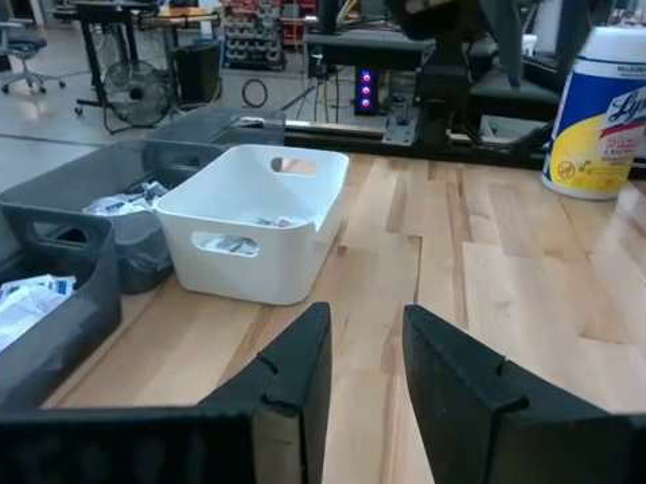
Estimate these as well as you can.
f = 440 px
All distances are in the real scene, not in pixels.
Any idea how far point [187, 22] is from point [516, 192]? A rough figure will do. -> My estimate is 351 cm.
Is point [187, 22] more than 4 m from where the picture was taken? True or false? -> false
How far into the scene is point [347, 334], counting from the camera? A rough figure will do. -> About 35 cm from the camera.
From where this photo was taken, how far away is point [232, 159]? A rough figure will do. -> Maybe 49 cm.
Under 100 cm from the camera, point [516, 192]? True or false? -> true
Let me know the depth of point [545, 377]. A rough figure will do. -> Around 31 cm.
